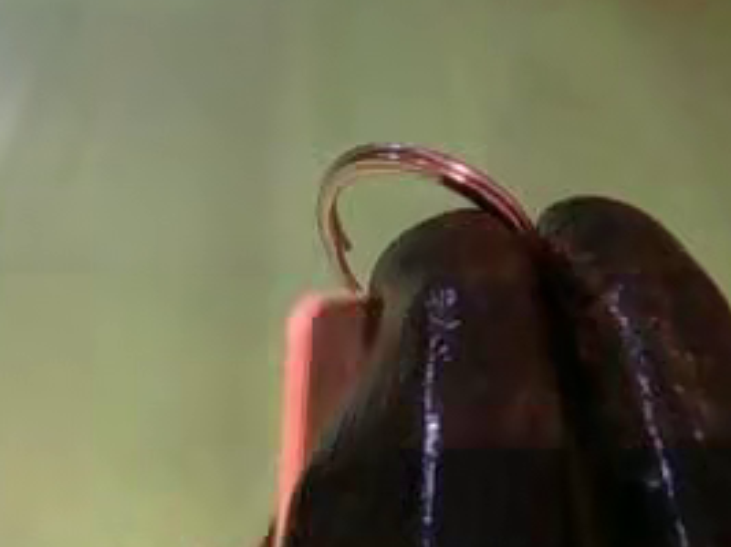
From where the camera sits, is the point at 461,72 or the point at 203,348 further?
the point at 461,72

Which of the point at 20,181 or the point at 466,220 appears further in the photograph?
the point at 20,181

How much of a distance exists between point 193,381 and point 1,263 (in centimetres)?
6.2

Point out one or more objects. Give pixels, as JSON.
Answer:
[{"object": "silver key ring", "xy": [390, 165]}]

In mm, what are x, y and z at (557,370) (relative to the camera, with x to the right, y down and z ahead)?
(13, 6, 76)

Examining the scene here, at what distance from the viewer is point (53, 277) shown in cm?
28.5

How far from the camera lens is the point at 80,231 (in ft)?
0.979

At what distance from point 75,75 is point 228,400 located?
0.139 metres

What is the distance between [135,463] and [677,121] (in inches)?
8.26

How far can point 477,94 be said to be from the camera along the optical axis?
359mm

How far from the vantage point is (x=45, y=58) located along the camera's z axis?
13.90 inches

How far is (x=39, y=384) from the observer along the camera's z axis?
0.858ft

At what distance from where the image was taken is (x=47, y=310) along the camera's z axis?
278 mm

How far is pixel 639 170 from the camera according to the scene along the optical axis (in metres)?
0.338

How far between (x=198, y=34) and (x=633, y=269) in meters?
0.312

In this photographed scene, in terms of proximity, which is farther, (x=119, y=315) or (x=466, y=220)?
(x=119, y=315)

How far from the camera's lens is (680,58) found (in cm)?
38.8

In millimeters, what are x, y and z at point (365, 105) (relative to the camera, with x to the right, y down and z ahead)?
(0, -53, 349)
